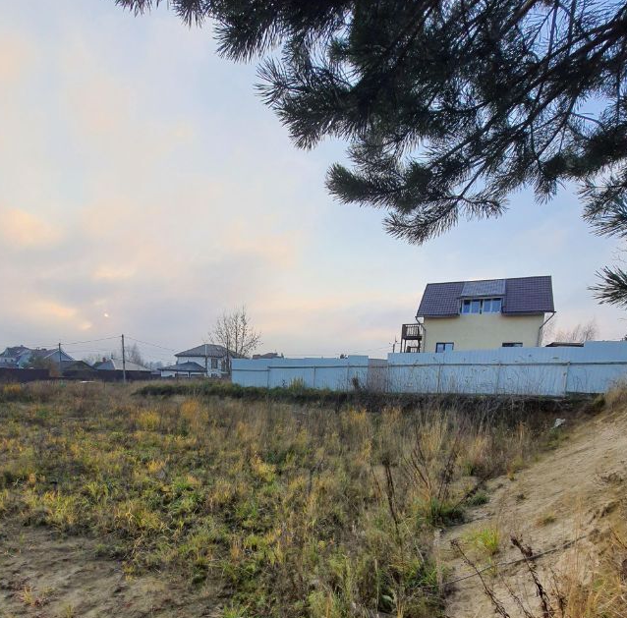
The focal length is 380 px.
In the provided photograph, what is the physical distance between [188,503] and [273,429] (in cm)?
362

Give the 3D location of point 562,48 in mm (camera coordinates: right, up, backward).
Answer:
(1628, 1703, -2434)

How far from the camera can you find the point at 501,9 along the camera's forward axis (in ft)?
7.98

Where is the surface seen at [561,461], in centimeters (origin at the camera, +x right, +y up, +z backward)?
(284, -174, -443)

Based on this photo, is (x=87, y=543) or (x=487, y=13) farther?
(x=87, y=543)

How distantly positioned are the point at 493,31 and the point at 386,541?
350 centimetres

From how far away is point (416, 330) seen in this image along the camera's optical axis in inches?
896

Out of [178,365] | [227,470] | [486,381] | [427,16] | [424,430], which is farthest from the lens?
[178,365]

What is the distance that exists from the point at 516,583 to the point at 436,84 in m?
2.92

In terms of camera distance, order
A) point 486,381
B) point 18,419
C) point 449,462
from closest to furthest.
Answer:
1. point 449,462
2. point 18,419
3. point 486,381

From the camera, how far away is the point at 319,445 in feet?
20.8

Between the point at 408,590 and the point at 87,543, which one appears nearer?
the point at 408,590

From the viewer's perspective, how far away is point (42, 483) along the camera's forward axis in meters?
4.38

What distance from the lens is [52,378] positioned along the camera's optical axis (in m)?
25.2

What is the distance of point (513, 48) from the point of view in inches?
98.6

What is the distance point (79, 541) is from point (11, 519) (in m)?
0.91

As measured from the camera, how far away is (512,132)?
9.09ft

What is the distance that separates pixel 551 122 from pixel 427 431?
4564mm

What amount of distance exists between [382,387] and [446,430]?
198 inches

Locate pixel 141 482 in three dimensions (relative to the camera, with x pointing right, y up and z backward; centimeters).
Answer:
(-199, -201, -445)

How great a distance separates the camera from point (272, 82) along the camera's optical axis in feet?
6.79

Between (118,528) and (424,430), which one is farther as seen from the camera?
(424,430)

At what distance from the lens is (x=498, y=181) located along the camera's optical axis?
3016mm
